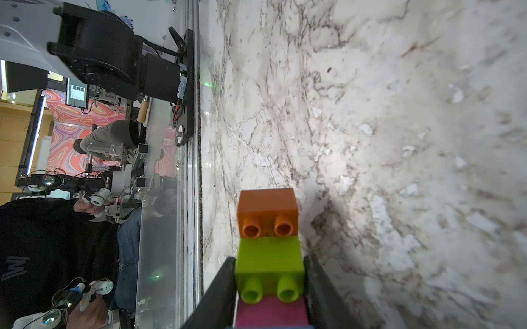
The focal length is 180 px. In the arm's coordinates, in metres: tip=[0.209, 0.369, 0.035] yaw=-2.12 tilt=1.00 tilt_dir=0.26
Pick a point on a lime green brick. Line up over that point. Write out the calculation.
Lime green brick: pixel (269, 265)
Going straight down, the gripper lands at: (304, 256)
Offset right in the image ≈ 0.013 m (measured in the arm's xy plane; from this camera angle, the point appears left of the landing spot)
Offset up in the image ≈ 0.007 m (measured in the arm's xy plane; from this camera angle, the point appears below the landing spot)
Image right, in the arm's axes = (cos(yaw), sin(yaw)) = (cos(-2.12), sin(-2.12)) = (-0.522, -0.853)
Image up, in the arm's axes = (-sin(yaw), cos(yaw)) = (0.853, -0.522)
Move = offset right × image right + offset up × image up = 0.013 × (-0.522, -0.853) + 0.007 × (0.853, -0.522) = (-0.001, -0.015) m
Target = tip + move = (0.209, 0.369) + (-0.001, -0.015) = (0.208, 0.354) m
Distance to move = √((-0.001)² + (-0.015)²) = 0.015 m
Lined up before the move (within 0.02 m)? 0.015 < 0.02, so yes
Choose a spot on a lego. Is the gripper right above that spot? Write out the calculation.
Lego: pixel (268, 208)
Going straight down, the gripper lands at: (304, 256)
Offset right in the image ≈ 0.007 m (measured in the arm's xy plane; from this camera angle, the point appears left of the landing spot)
Offset up in the image ≈ 0.029 m
Image right, in the arm's axes = (cos(yaw), sin(yaw)) = (cos(-2.12), sin(-2.12)) = (-0.522, -0.853)
Image up, in the arm's axes = (-sin(yaw), cos(yaw)) = (0.853, -0.522)
Move = offset right × image right + offset up × image up = 0.007 × (-0.522, -0.853) + 0.029 × (0.853, -0.522) = (0.021, -0.021) m
Target = tip + move = (0.209, 0.369) + (0.021, -0.021) = (0.230, 0.348) m
Distance to move = √(0.021² + (-0.021)²) = 0.030 m
Lined up (within 0.02 m)? 0.030 ≥ 0.02, so no
